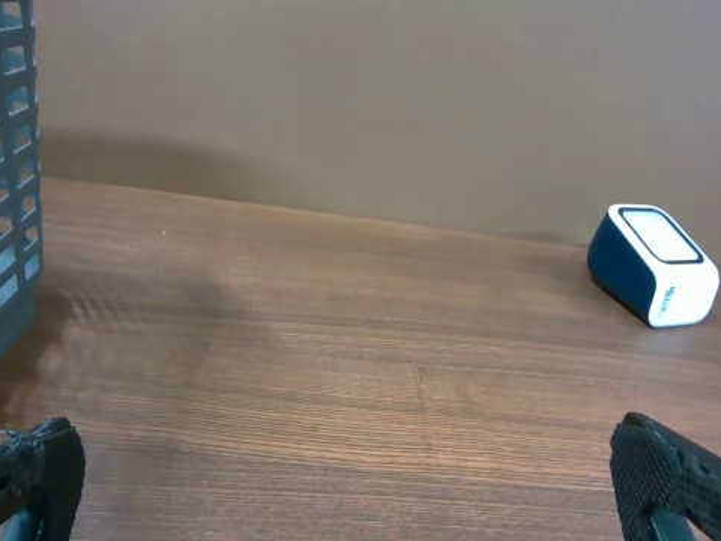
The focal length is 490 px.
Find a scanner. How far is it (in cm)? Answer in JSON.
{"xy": [654, 266], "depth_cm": 47.4}
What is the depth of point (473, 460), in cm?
30.8
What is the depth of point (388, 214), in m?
0.633
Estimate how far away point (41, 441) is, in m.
0.072
